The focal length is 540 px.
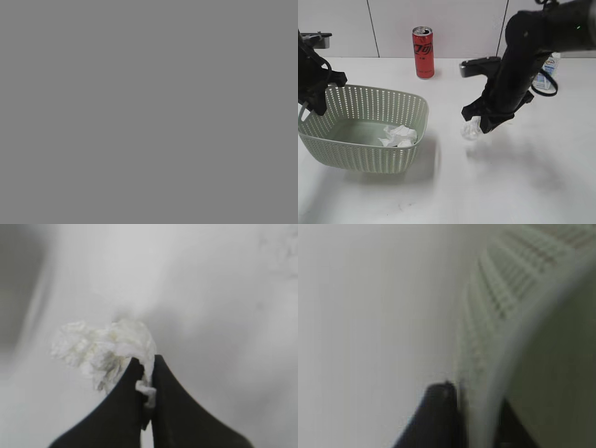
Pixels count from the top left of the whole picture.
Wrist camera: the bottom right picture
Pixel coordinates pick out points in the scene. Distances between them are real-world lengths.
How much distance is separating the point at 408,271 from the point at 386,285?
1.0cm

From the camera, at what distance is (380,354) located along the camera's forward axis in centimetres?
22.8

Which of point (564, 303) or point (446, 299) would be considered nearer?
point (564, 303)

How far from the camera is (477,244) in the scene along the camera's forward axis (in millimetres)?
210

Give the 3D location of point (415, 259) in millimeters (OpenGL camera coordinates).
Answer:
(-12, 30, -211)

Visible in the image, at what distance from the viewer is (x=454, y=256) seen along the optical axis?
21.2cm

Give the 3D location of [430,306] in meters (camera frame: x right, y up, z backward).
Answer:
(-0.007, 0.012, -0.220)

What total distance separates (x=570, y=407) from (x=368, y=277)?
0.090 metres

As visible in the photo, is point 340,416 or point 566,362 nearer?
point 566,362

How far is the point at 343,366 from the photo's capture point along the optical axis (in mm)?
229

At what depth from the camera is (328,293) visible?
21.3 cm

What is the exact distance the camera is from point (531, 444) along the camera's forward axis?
0.308 feet

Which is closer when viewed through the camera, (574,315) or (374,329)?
(574,315)

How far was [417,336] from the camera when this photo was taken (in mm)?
226

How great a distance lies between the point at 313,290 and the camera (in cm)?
21.2

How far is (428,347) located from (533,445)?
137 millimetres

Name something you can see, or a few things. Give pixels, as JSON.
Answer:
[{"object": "basket wall", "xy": [539, 257]}]

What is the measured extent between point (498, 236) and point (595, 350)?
57 millimetres
